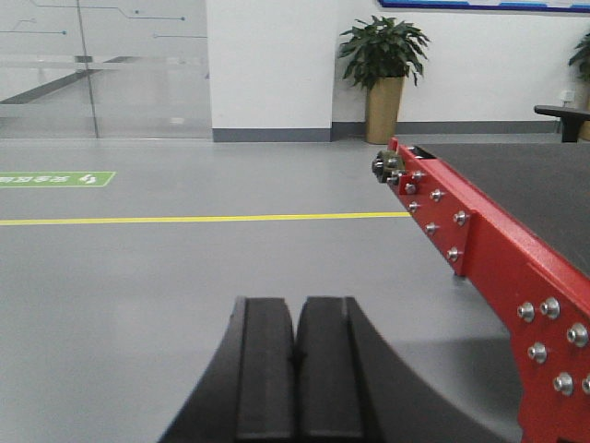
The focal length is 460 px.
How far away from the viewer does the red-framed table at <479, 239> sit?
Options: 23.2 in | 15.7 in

23.2 in

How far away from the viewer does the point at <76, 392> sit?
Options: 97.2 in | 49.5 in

49.5 in

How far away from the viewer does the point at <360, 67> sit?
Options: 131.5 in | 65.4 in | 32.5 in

131.5 in

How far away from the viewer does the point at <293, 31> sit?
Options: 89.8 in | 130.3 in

130.3 in

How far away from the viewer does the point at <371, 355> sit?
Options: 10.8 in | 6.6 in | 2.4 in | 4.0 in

4.0 in

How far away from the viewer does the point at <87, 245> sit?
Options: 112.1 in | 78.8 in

78.8 in

